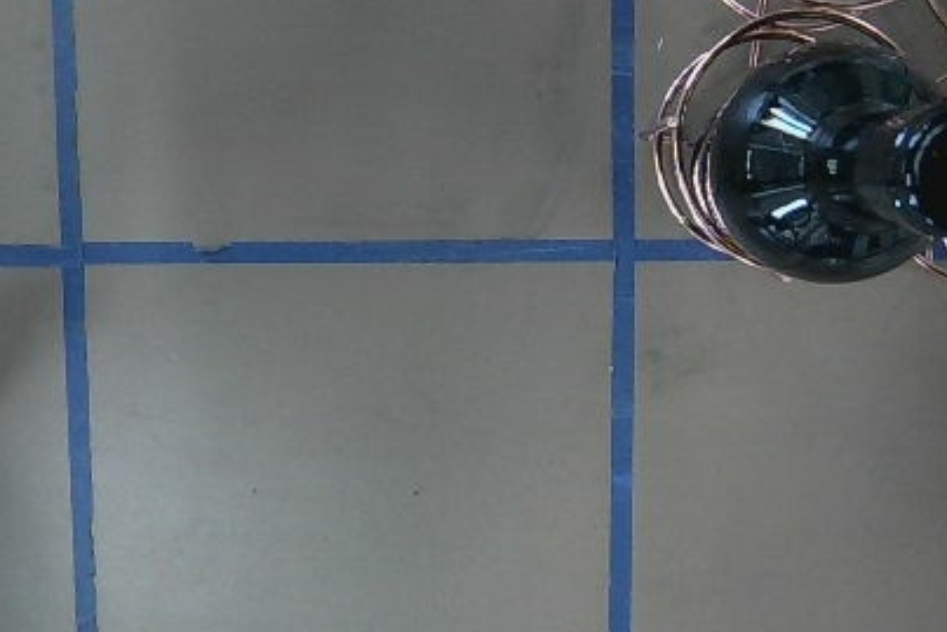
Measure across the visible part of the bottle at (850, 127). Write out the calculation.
Actual size ≈ 6.7 cm
Endpoints: (816, 44), (905, 259)
Size in the image = √((905 - 816)² + (259 - 44)²) = 233 px
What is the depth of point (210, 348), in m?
0.49
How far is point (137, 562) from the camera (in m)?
0.50
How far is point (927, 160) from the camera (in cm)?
22.3
